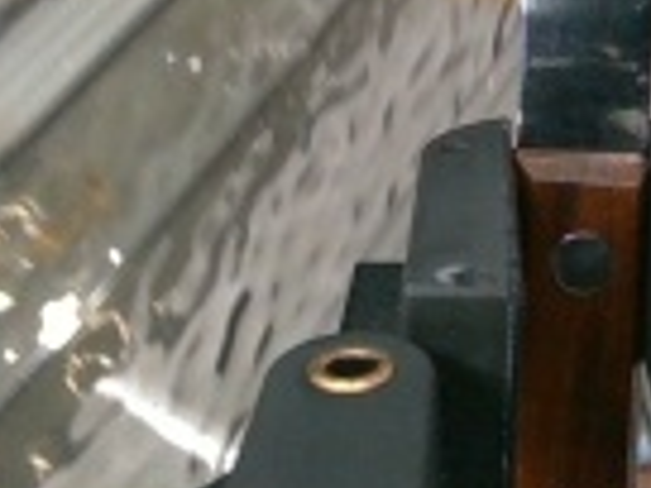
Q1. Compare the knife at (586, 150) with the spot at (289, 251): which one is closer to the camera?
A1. That would be the knife at (586, 150).

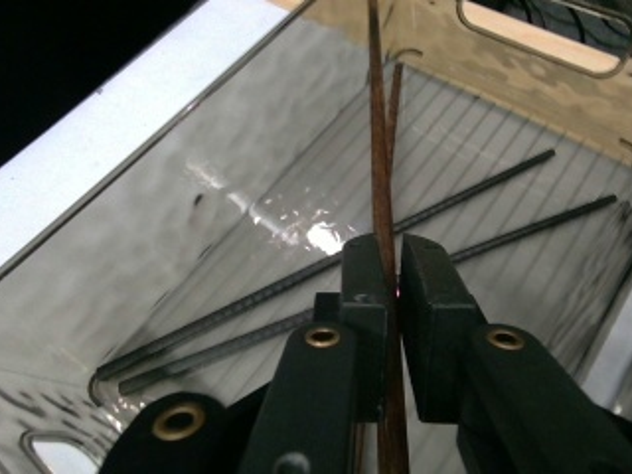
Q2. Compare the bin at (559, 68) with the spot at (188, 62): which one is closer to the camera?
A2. That would be the bin at (559, 68).

